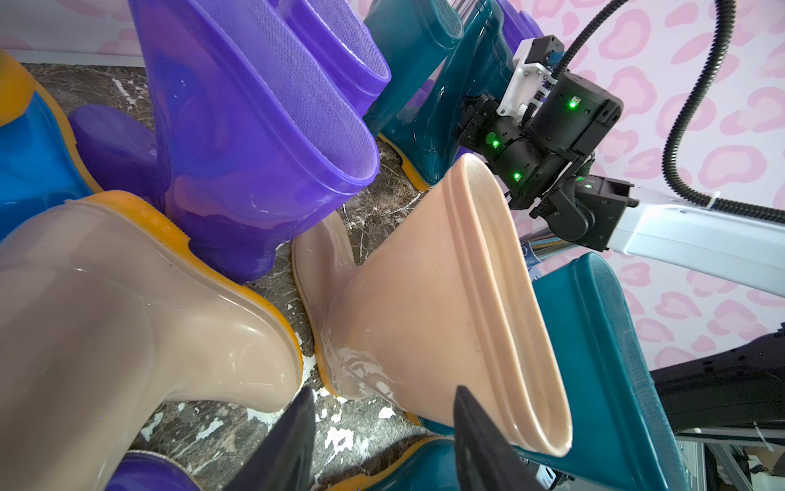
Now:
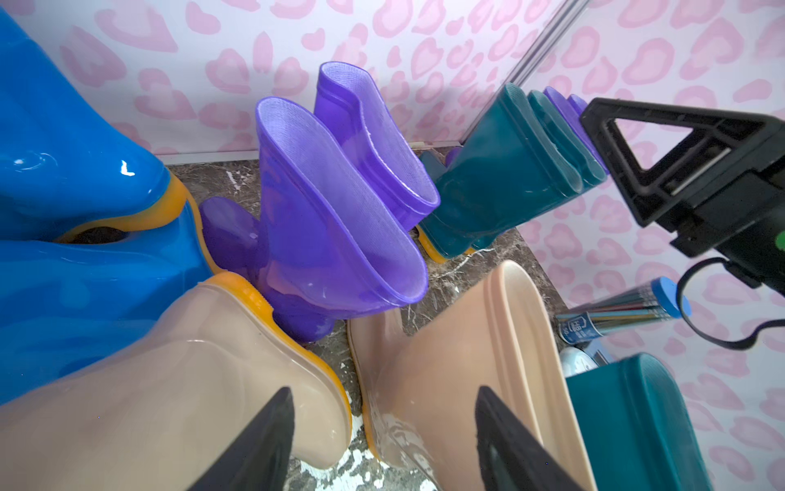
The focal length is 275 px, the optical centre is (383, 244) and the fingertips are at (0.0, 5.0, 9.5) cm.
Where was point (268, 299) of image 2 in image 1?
[181, 227]
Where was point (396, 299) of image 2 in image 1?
[347, 183]
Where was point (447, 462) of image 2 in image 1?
[407, 380]
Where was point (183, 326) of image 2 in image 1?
[42, 251]
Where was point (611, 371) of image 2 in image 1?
[562, 273]
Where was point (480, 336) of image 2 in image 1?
[440, 238]
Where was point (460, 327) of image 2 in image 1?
[417, 235]
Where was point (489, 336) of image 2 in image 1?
[450, 235]
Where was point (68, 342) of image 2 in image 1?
out of view
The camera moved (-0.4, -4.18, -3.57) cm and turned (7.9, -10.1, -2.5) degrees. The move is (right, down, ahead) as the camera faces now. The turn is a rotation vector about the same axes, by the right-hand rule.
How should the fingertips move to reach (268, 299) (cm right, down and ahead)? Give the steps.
In image 1: (181, 227)
Lens distortion: small, but non-square pixels can throw off triangulation
Depth ≈ 31.0 cm
Right of the camera ≈ -13.0 cm
Down from the camera ≈ 5.8 cm
From the fingertips = (right, down, depth) - fingertips = (-13.0, 5.8, 31.0) - (0.0, 5.0, 9.5) = (-13.0, 0.8, 21.5) cm
Between the fingers? no
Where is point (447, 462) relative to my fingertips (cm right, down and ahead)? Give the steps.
In image 1: (407, 380)
Lens distortion: small, but non-square pixels can throw off triangulation
Depth ≈ 22.1 cm
Right of the camera ≈ 5.2 cm
Down from the camera ≈ 16.4 cm
From the fingertips = (right, down, depth) - fingertips = (5.2, 16.4, 22.1) - (0.0, 5.0, 9.5) = (5.2, 11.4, 12.6) cm
Between the fingers? no
